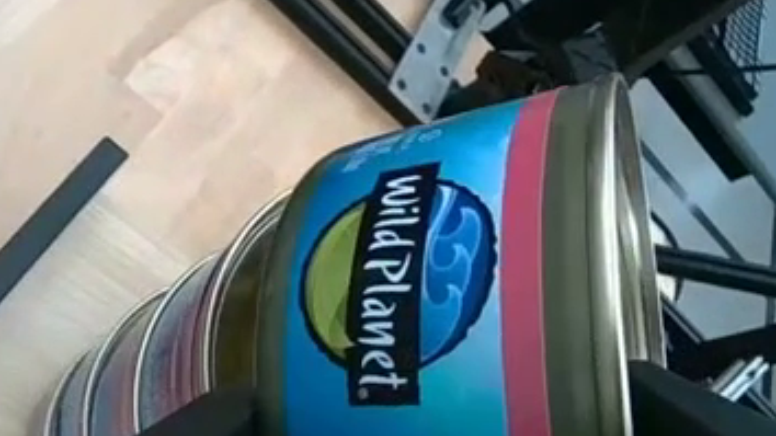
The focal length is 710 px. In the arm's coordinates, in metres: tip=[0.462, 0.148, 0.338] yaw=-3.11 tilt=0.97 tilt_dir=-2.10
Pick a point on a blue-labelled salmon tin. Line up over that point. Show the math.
Blue-labelled salmon tin: at (424, 338)
Spot straight below the gripper: (450, 406)
Gap right in the image ≈ -0.018 m
Gap up in the image ≈ 0.003 m
Image right, in the arm's axes = (cos(yaw), sin(yaw)) = (cos(-3.11), sin(-3.11)) = (-1.000, -0.032)
Image up, in the arm's axes = (-sin(yaw), cos(yaw)) = (0.032, -1.000)
Move = gap right × image right + gap up × image up = -0.018 × (-1.000, -0.032) + 0.003 × (0.032, -1.000) = (0.018, -0.002) m
Target = tip + move = (0.462, 0.148) + (0.018, -0.002) = (0.480, 0.146) m
Distance to move = √(0.018² + (-0.002)²) = 0.018 m
Lined up already (within 0.02 m)? 0.018 < 0.02, so yes
